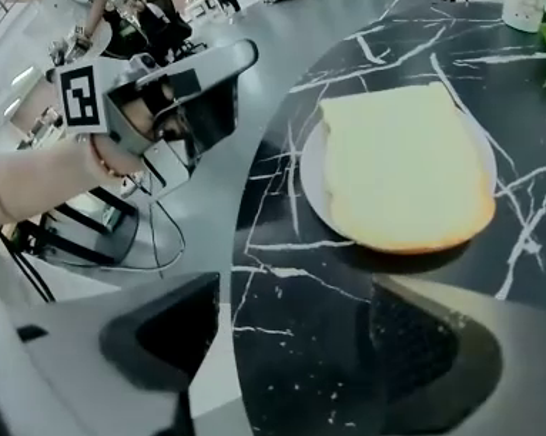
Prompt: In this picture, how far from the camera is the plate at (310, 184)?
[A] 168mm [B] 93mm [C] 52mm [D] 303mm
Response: [A]

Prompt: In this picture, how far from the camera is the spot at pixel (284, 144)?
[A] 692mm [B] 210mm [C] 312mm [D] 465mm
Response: [B]

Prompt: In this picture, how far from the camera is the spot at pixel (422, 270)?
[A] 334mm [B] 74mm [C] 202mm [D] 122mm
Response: [D]

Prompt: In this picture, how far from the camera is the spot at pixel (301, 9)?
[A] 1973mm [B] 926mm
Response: [A]

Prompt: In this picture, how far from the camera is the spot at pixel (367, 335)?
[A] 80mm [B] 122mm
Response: [B]

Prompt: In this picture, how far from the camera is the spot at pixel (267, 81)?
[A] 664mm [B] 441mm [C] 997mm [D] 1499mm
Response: [D]

